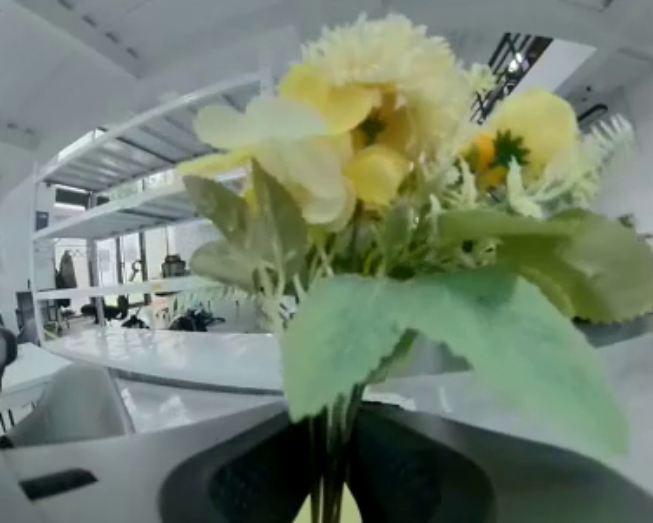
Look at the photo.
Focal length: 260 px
Camera-to-point (214, 369) range? Roughly is fine. -> 42 in
If I'm looking through this camera, how far away is point (176, 284)? Roughly is fine. -> 42 in
in the picture how much farther away point (98, 183) is than point (219, 91)
Roughly is fine. -> 28 in
Compute the depth of point (171, 152) in camera coordinates. Roughly is fine. -> 61 in
